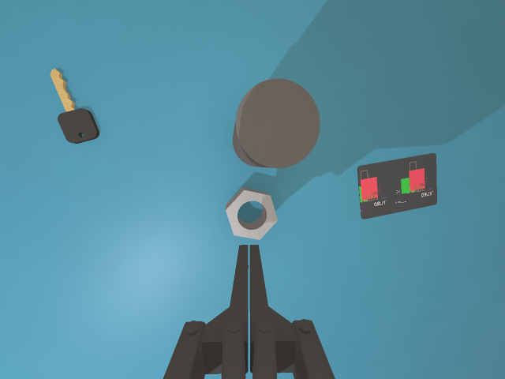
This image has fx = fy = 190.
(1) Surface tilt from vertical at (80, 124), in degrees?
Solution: 90°
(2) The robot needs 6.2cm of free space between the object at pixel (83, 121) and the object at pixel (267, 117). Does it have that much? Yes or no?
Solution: yes
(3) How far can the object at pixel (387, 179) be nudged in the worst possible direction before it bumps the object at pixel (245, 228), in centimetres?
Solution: 8.9cm
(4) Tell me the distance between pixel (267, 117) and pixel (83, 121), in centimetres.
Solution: 14.8cm
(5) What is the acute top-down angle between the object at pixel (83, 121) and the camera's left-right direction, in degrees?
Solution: 73°
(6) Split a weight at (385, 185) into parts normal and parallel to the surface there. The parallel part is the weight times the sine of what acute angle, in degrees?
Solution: 0°
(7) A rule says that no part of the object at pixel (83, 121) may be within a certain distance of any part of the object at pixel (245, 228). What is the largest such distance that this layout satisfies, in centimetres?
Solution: 11.6cm
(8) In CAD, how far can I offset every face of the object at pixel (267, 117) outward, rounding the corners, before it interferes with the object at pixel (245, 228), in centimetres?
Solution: 2.0cm
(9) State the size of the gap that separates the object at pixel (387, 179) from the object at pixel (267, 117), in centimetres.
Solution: 7.8cm
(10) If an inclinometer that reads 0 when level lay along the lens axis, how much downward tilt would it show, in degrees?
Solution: 80°
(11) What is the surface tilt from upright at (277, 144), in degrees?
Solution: 90°
